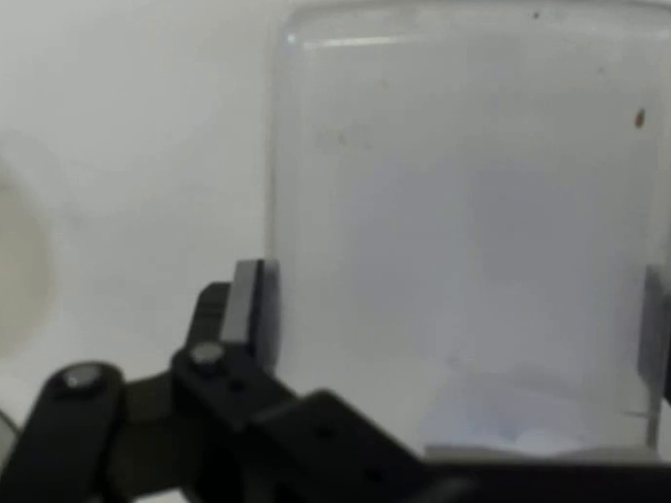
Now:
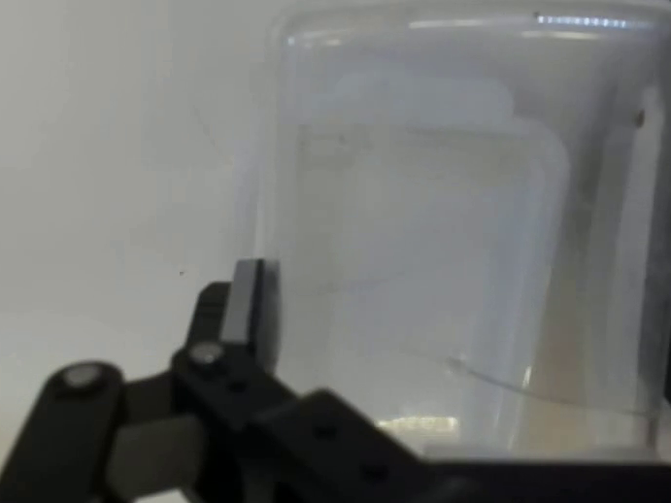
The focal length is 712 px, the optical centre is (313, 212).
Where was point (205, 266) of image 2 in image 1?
hidden
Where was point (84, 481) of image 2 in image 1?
on the gripper
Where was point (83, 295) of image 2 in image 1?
hidden
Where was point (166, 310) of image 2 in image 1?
out of view
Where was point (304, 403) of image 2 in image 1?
on the gripper
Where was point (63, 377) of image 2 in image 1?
on the gripper
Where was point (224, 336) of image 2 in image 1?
on the gripper
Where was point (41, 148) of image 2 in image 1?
hidden
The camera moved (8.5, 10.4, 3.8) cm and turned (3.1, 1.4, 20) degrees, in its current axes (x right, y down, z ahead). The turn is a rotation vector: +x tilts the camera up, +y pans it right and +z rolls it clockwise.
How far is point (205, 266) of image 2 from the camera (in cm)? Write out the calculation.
Same point in image 1: hidden, so can't triangulate
Depth ≈ 25.9 cm
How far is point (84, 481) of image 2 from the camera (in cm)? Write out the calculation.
Same point in image 1: it moves with the camera, so can't triangulate
Depth ≈ 8.9 cm
